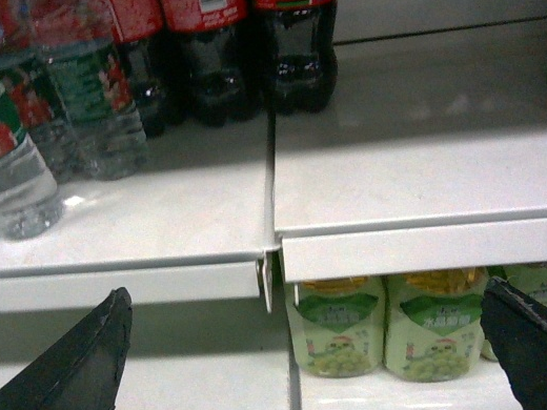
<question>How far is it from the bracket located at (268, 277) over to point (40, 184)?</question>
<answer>Around 7.8 inches, point to point.</answer>
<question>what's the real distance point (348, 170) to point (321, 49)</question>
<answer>About 5.6 inches, straight-line.</answer>
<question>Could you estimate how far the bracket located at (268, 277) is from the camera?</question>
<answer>It's roughly 12.3 inches from the lens.</answer>
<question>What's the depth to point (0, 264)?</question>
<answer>Around 12.3 inches.</answer>
